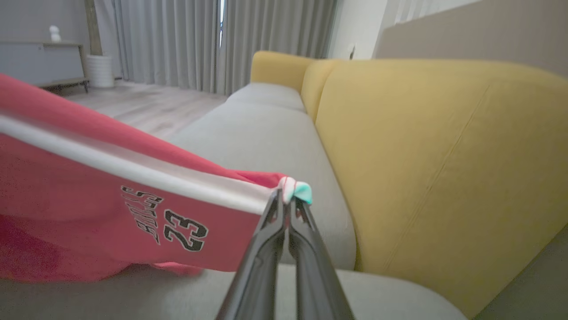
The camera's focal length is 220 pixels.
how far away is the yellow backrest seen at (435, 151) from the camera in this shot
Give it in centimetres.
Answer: about 33.1 centimetres
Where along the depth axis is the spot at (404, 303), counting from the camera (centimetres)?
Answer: about 29.2 centimetres
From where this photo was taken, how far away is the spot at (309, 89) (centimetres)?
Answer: about 164.3 centimetres
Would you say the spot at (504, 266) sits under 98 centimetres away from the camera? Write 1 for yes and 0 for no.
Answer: 1
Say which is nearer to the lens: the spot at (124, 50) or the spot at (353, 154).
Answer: the spot at (353, 154)
